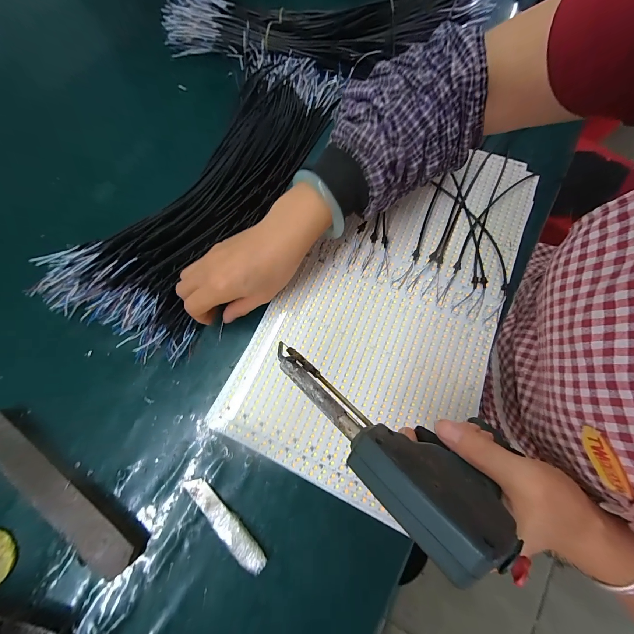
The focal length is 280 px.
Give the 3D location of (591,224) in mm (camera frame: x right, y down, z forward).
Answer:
(197, -67, 199)

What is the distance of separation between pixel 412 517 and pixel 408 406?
144mm

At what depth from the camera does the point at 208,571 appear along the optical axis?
265 millimetres

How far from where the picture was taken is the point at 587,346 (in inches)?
7.18

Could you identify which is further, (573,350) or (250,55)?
(250,55)

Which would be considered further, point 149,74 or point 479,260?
point 149,74

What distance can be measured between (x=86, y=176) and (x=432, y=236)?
2.910 feet

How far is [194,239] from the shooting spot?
31.5 centimetres

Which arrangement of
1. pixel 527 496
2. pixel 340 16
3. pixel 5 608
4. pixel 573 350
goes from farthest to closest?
pixel 340 16
pixel 5 608
pixel 573 350
pixel 527 496

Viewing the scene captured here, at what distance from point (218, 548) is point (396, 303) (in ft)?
0.996

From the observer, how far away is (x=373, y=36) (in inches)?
16.04

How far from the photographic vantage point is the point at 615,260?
17.8 cm

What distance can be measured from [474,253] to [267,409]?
0.965 feet

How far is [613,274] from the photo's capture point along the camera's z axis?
17.7 centimetres

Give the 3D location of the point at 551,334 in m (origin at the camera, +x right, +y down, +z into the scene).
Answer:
(0.181, 0.013, 0.215)

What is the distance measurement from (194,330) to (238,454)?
0.144 metres

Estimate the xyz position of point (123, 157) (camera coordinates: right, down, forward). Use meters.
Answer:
(-0.513, -0.424, 0.739)

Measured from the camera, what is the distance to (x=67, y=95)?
0.622 meters

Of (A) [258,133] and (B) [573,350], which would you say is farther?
(A) [258,133]

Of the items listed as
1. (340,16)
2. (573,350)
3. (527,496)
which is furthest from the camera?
(340,16)

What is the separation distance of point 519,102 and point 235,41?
43.2 centimetres

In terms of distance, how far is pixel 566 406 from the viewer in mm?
196

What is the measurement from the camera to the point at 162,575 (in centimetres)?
26.2
